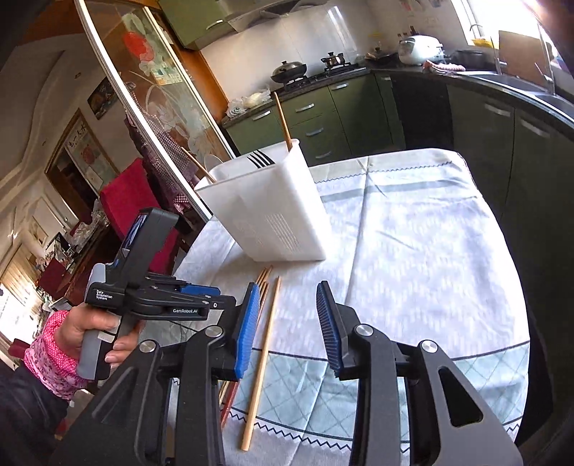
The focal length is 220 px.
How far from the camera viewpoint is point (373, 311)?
22.5 cm

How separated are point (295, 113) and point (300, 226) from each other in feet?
5.25

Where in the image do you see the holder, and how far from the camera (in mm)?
[272,212], 261 mm

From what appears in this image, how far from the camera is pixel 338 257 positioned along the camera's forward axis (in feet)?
0.99

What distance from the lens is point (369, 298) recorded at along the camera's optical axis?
239 mm

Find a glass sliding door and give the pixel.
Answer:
[150,108]

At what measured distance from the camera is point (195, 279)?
0.41 metres

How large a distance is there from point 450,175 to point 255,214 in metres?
0.35

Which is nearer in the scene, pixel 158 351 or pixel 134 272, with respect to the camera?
pixel 158 351

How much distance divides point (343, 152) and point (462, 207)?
1691mm

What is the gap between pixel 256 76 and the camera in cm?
173.6

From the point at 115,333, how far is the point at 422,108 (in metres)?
1.48

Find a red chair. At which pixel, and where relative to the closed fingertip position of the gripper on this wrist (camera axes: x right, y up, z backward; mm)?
(132, 204), offset (-796, 202, -815)

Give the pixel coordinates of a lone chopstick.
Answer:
[263, 359]

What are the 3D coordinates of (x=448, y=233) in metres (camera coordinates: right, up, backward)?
(0.222, 0.004, -0.242)

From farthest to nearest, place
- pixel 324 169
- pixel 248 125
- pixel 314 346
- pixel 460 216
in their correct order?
pixel 248 125, pixel 324 169, pixel 460 216, pixel 314 346

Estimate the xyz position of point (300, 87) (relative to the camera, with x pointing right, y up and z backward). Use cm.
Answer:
(11.8, 118.7, -146.8)

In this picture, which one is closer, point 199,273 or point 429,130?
point 199,273

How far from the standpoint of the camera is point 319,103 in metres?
1.49

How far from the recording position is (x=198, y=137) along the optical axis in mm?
1231

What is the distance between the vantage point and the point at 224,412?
0.20 m
